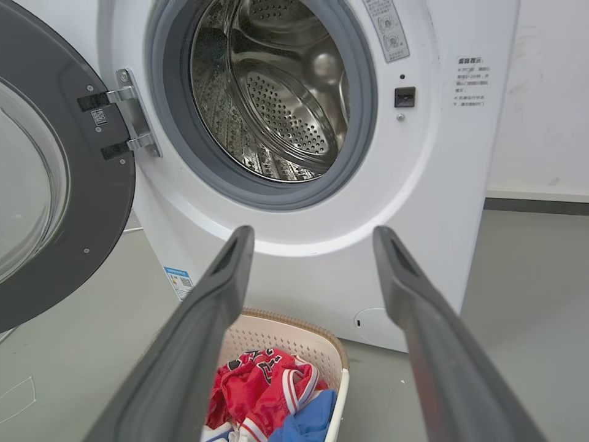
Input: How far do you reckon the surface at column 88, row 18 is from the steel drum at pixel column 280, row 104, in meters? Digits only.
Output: 0.455
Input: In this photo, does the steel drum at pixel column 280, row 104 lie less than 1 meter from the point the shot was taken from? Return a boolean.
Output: true
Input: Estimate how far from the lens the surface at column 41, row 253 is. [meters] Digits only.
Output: 0.444
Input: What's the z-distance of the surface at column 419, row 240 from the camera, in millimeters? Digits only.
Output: 409
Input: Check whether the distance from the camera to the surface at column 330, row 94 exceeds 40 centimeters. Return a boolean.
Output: true
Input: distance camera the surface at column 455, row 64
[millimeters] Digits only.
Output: 284
